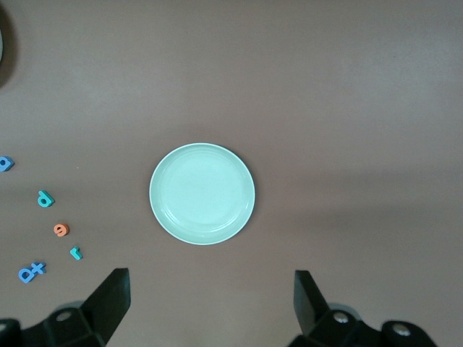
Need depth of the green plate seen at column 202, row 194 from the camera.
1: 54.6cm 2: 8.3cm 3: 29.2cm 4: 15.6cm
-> 1
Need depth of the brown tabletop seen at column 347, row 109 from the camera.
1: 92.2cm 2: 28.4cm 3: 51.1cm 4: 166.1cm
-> 3
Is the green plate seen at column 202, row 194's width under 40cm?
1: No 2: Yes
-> 2
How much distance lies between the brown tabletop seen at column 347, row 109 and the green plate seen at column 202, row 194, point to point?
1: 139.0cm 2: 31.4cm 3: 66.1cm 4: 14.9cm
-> 2
